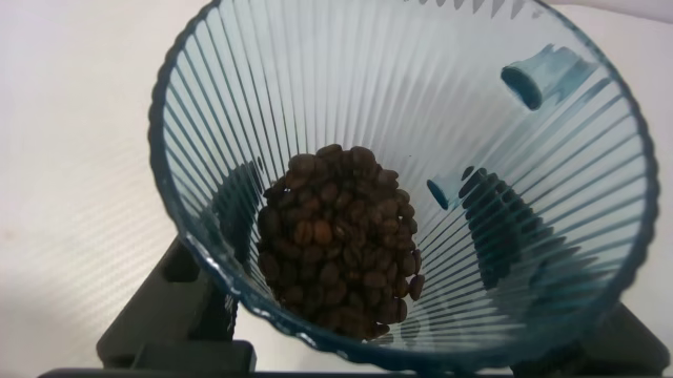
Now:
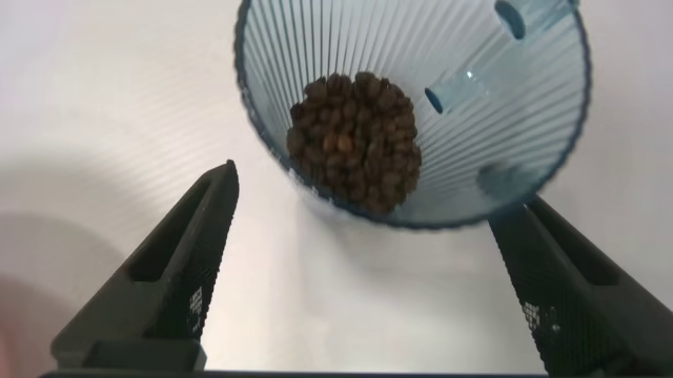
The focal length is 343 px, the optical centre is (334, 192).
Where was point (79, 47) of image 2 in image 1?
[16, 160]
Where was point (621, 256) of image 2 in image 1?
hidden
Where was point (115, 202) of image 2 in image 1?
[53, 333]
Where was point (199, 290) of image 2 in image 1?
on the gripper
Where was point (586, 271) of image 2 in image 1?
on the gripper
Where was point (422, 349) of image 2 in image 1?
out of view
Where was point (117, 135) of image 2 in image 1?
[58, 253]
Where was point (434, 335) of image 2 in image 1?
out of view
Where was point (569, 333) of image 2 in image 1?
on the gripper
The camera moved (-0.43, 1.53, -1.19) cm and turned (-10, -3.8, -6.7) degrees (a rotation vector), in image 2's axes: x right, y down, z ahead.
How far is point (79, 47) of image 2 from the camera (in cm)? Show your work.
In image 1: (16, 160)
Lens distortion: small
With the camera's turn undone = (16, 160) rotated by (10, 3.8, 6.7) degrees = (53, 66)
Disparity in x = 53 - 79 = -26 px
Pixels from centre = 53 - 334 = -281 px
Depth = (focal length · move right - pixels from centre · move ahead) / disparity = (343 · (-0.43) - (-281) · (-1.19)) / (-26) = (-147.49 - 334.39) / (-26) = -481.88 / (-26) = 18.5 cm
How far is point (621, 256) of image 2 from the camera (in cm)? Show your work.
In image 1: hidden, so can't triangulate
Estimated depth ≈ 19.4 cm
